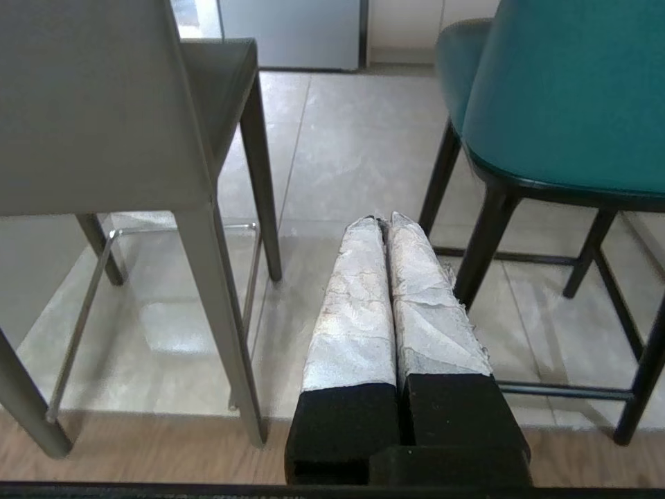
Ranking the spot at (134, 274) and the spot at (194, 368) by depth, the farther comes out as the spot at (134, 274).
Ranking the spot at (38, 425) and the spot at (359, 89) by depth, the farther comes out as the spot at (359, 89).
Ranking the spot at (610, 85) and the spot at (318, 71) by depth, the farther comes out as the spot at (318, 71).
